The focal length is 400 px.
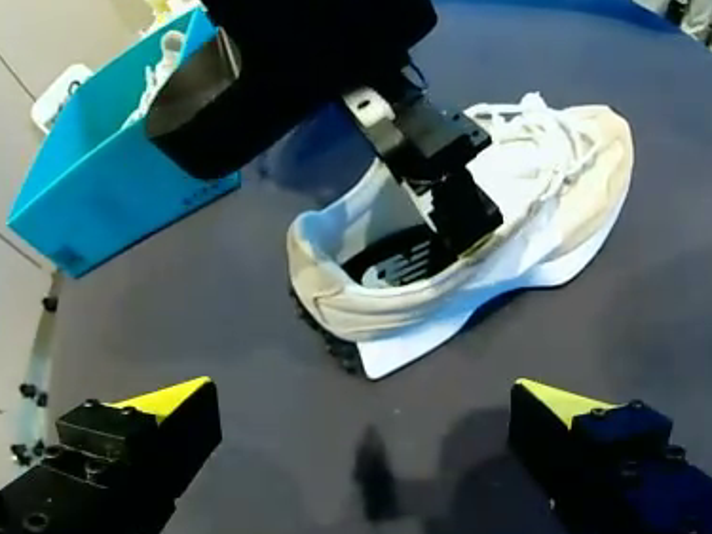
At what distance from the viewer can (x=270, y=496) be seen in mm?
258

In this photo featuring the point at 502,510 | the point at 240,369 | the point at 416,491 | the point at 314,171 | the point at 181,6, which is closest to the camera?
the point at 502,510

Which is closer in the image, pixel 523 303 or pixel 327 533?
pixel 327 533

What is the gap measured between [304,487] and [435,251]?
19.2cm

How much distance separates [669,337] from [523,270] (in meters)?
0.13

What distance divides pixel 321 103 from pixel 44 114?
2.44 metres

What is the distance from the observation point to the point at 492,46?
434mm

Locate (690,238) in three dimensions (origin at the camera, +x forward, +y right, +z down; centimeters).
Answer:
(24.0, 26.8, -1.6)

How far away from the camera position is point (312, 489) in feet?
0.83

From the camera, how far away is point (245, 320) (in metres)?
0.35

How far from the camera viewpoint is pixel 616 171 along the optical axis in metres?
0.23

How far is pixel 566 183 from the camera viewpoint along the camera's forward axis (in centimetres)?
22.9

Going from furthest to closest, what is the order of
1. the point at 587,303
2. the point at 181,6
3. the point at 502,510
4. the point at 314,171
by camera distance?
the point at 181,6 > the point at 314,171 > the point at 587,303 > the point at 502,510

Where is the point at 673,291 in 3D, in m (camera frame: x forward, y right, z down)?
(0.230, 0.234, 0.024)

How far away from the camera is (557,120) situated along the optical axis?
9.15 inches

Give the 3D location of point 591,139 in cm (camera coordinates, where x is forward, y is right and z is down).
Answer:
(23.6, 16.5, -8.6)

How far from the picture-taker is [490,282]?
24.0 cm

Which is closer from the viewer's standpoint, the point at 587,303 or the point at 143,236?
the point at 587,303

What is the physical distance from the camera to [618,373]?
222mm

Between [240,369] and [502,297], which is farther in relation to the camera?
[240,369]

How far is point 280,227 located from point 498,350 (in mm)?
235

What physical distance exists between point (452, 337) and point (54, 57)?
103.55 inches

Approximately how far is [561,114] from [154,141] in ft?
0.84
